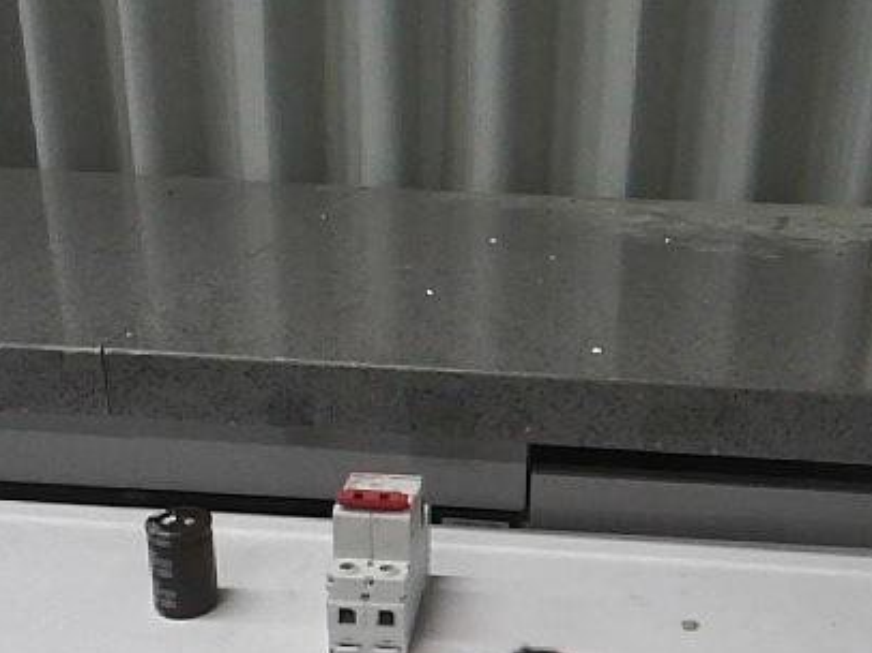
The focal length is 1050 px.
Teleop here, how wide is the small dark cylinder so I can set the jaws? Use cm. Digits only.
2.8

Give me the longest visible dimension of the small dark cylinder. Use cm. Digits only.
5.1

